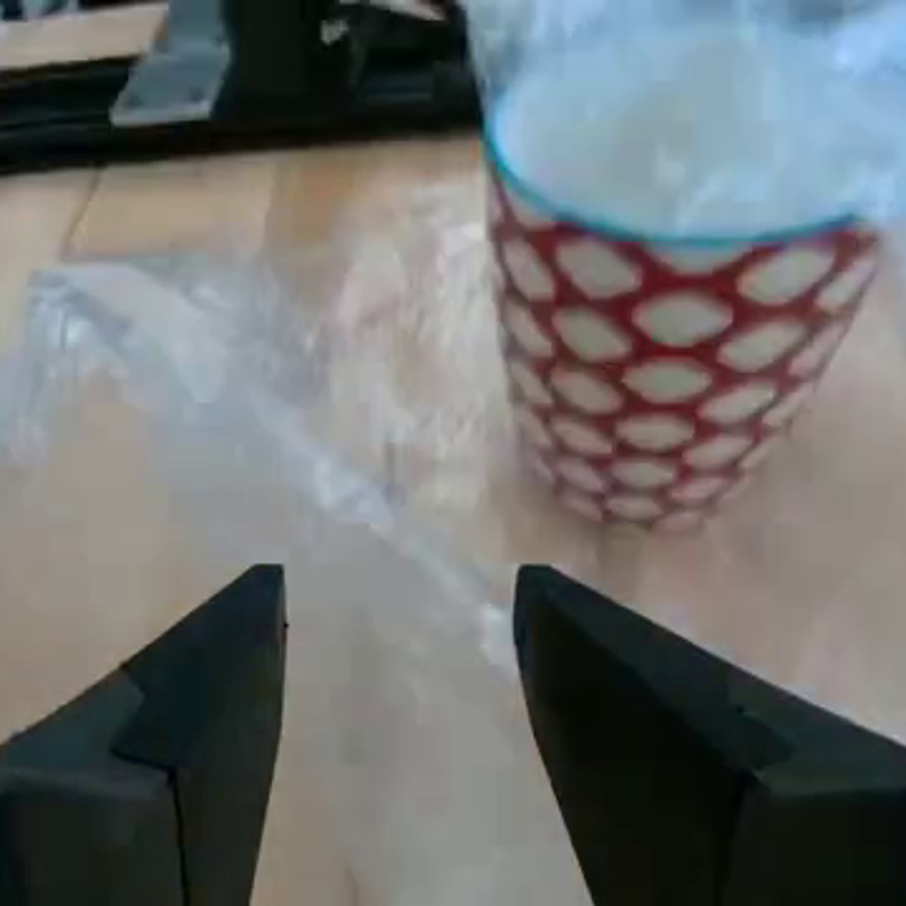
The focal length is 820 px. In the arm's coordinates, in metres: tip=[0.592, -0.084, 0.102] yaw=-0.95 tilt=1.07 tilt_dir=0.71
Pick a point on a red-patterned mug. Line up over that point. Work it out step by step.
Red-patterned mug: at (680, 300)
Going straight down, the gripper lands at: (458, 838)
Offset right in the image ~ 0.056 m
Offset up in the image ~ 0.071 m
Image right, in the arm's axes = (cos(yaw), sin(yaw)) = (cos(-0.95), sin(-0.95)) = (0.582, -0.813)
Image up, in the arm's axes = (-sin(yaw), cos(yaw)) = (0.813, 0.582)
Move = offset right * image right + offset up * image up = 0.056 * (0.582, -0.813) + 0.071 * (0.813, 0.582) = (0.090, -0.004) m
New position = tip + move = (0.592, -0.084) + (0.090, -0.004) = (0.682, -0.088) m
Length of the move = sqrt(0.090**2 + (-0.004)**2) = 0.090 m
Lined up already (within 0.02 m)? 0.090 >= 0.02, so no
